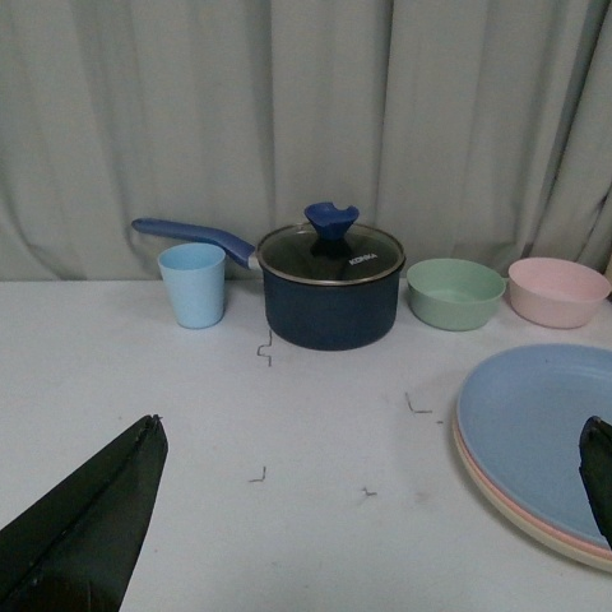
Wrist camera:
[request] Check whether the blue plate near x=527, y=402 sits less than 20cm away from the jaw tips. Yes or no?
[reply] No
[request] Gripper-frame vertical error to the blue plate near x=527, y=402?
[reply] 24.6cm down
